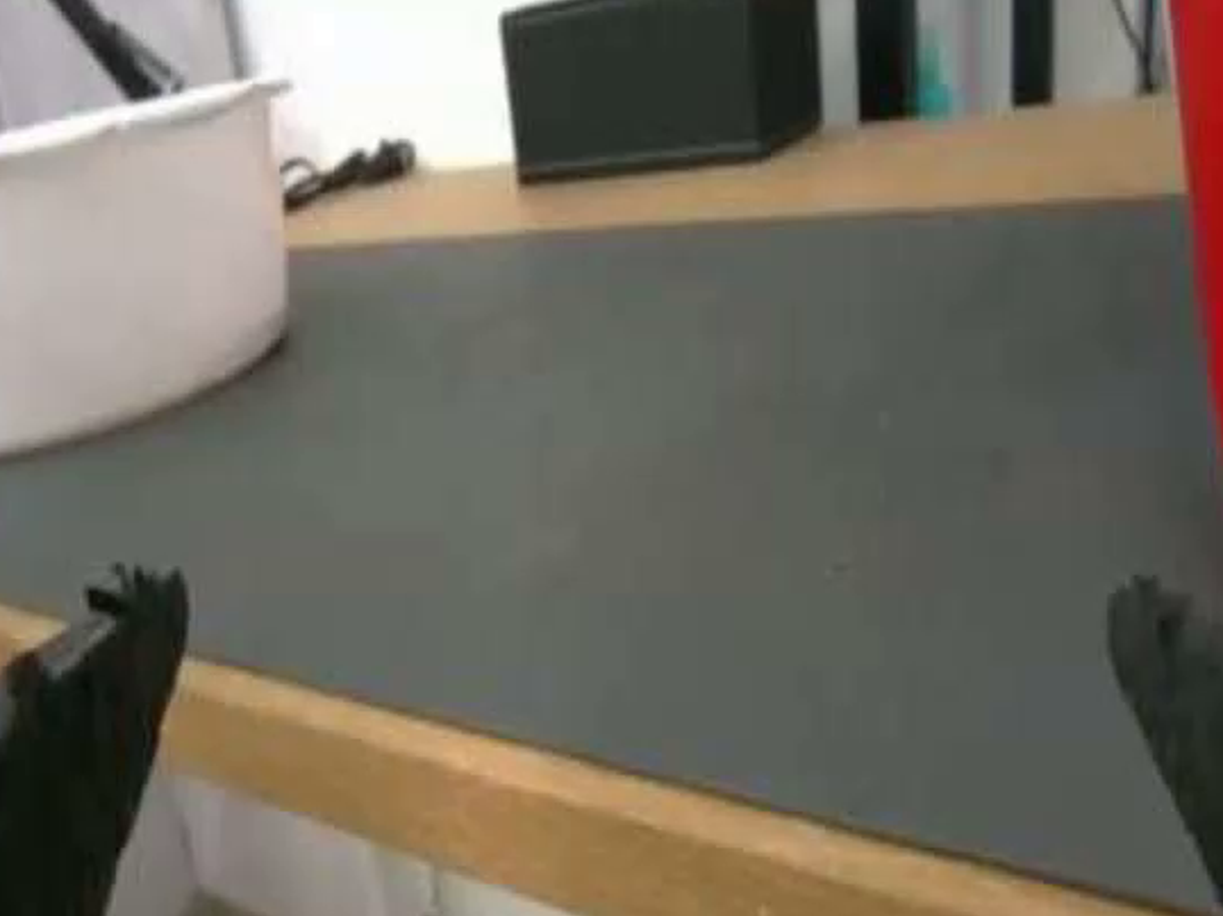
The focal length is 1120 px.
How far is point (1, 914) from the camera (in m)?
0.090
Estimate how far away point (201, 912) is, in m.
1.627
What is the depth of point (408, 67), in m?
1.046
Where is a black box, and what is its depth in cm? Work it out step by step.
Position in the image: (685, 69)
Endpoints: (507, 86), (816, 49)
Size in the image = sqrt((816 - 507)^2 + (86 - 49)^2) = 311 px
True size ≈ 22.6 cm
Distance = focal length * true size / size in the image = 1120 * 22.6 / 311 = 81.4 cm
